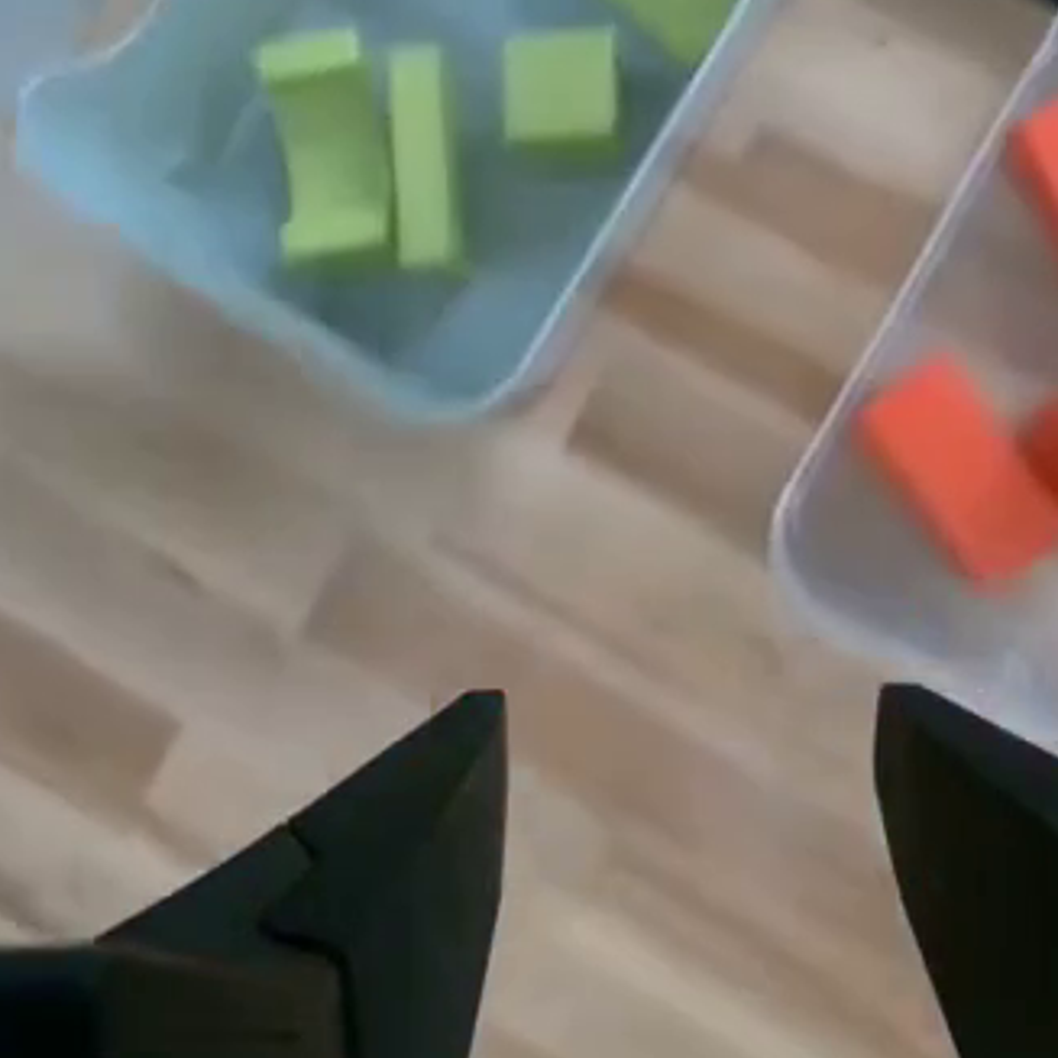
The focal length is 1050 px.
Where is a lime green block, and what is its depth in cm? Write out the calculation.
Position in the image: (315, 79)
Edge pixels: (312, 33), (344, 260)
Span in the image = √((344 - 312)² + (260 - 33)²) = 229 px
Real span ≈ 6.4 cm
Depth = focal length × real span / span in the image = 1050 × 6.4 / 229 = 29.3 cm
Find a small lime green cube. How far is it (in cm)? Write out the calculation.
Position in the image: (561, 63)
Edge pixels: (562, 30), (562, 156)
Span in the image = 156 - 30 = 126 px
Real span ≈ 3.3 cm
Depth = focal length × real span / span in the image = 1050 × 3.3 / 126 = 27.5 cm
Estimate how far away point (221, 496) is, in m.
0.33
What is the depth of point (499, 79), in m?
0.32
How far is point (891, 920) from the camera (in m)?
0.33
